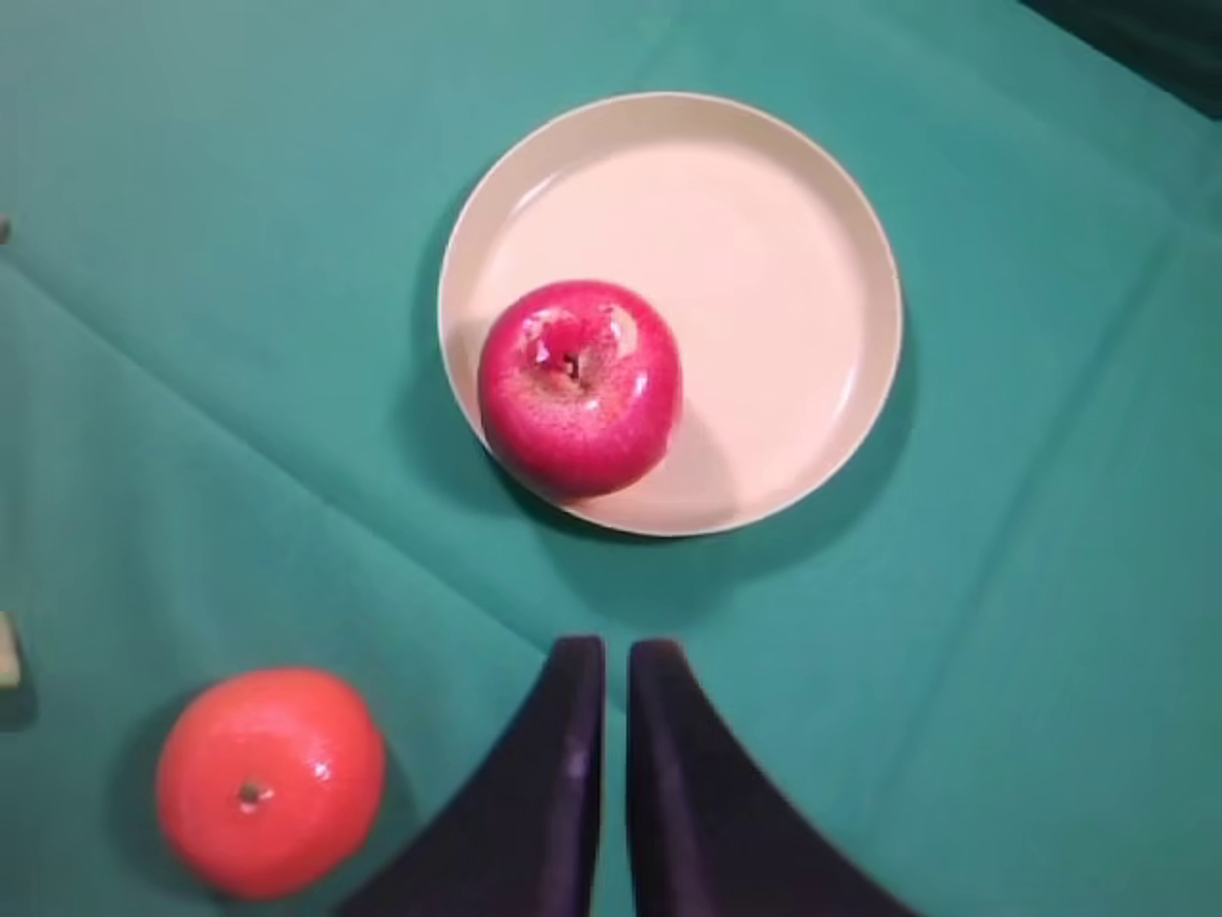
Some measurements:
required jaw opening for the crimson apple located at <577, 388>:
7 cm
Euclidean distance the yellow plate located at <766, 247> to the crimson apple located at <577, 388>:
13 cm
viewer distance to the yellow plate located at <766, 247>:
40 cm
